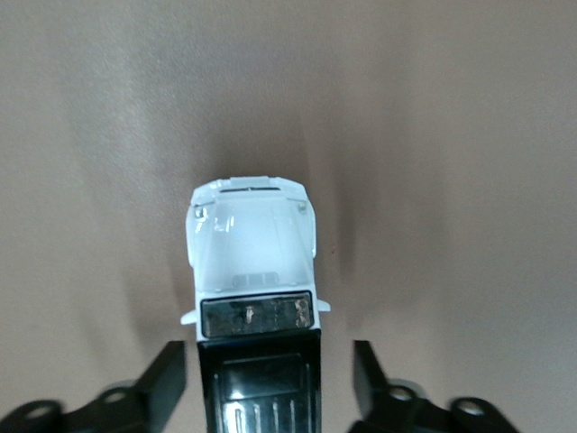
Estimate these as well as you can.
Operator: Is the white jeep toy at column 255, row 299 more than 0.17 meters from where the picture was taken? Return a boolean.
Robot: false
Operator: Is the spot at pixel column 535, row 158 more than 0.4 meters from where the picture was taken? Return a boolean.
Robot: false
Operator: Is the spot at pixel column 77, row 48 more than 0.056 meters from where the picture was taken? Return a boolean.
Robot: true
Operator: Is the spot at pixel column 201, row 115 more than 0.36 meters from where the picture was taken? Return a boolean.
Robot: false
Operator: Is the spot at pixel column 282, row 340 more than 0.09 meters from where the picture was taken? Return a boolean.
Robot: true
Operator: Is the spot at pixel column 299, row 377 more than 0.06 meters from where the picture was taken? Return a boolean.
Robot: true
